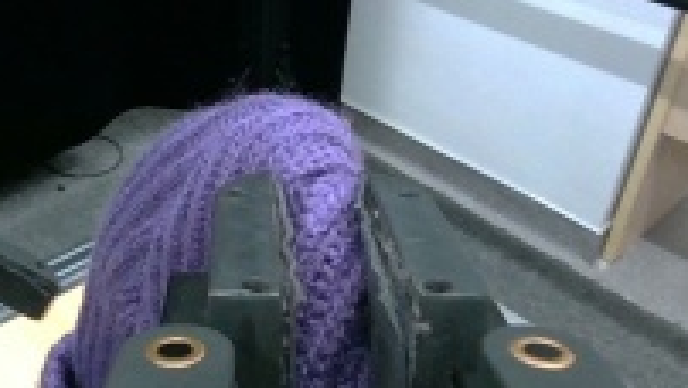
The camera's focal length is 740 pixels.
From the camera's viewpoint, the farther of the point at (x=502, y=110) and the point at (x=25, y=382) is the point at (x=502, y=110).
From the camera's viewpoint, the farther of the point at (x=379, y=199) and the point at (x=202, y=5) is the point at (x=202, y=5).
From the camera's viewpoint, the farther of the point at (x=69, y=325) and the point at (x=533, y=372) is the point at (x=69, y=325).
From the viewpoint of this photo, the point at (x=35, y=222) is 161.1 cm away.
